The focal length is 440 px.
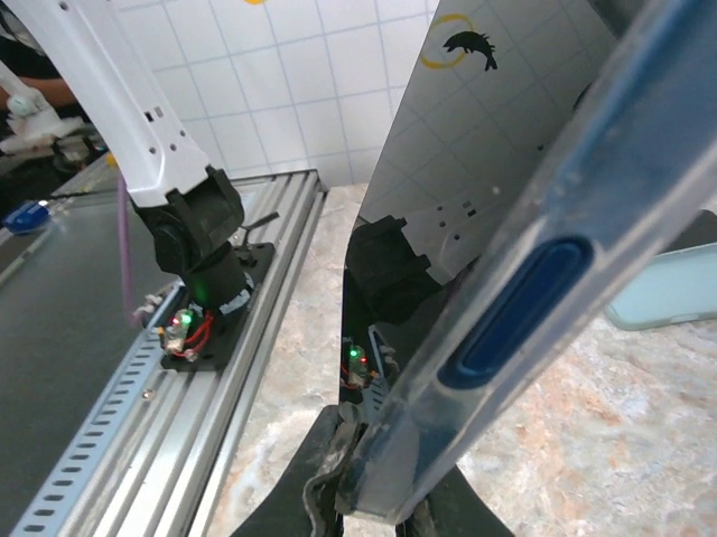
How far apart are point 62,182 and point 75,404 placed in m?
0.946

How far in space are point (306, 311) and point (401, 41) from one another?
0.396 m

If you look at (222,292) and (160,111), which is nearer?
(160,111)

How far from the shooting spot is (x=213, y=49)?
0.625m

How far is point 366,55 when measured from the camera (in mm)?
610

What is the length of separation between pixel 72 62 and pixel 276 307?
10.95 inches

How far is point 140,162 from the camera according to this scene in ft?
1.185

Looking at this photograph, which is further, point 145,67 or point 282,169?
point 282,169

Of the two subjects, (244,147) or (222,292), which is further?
(244,147)

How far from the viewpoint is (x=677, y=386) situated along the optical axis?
32.2 cm

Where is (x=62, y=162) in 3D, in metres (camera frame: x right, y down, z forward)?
(-0.801, -0.284, 1.156)

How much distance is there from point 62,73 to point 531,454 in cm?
44.1

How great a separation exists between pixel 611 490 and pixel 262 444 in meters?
0.247

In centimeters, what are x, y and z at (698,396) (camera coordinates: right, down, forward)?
(24.2, 9.2, 31.3)

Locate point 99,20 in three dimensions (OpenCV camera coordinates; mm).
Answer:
(-196, -185, 323)

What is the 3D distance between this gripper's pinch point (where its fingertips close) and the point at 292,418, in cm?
28.6

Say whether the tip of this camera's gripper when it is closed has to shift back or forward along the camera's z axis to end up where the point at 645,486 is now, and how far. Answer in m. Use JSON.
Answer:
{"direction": "forward", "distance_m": 0.179}

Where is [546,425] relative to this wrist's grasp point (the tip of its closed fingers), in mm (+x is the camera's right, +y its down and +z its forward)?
(131, 79, 221)

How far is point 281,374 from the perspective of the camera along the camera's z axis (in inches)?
15.73

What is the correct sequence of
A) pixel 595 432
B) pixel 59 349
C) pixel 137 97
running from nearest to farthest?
1. pixel 595 432
2. pixel 137 97
3. pixel 59 349

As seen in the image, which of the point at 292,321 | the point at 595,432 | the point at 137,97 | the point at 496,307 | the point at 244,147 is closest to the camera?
the point at 496,307

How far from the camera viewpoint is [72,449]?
37.5 centimetres

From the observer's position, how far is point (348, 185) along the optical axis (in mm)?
743

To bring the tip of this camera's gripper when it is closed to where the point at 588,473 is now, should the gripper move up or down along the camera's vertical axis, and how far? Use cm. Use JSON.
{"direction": "down", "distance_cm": 10.0}

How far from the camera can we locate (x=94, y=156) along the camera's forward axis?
44.25 inches

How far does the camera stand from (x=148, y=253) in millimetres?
624

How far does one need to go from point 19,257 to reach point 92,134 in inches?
22.28
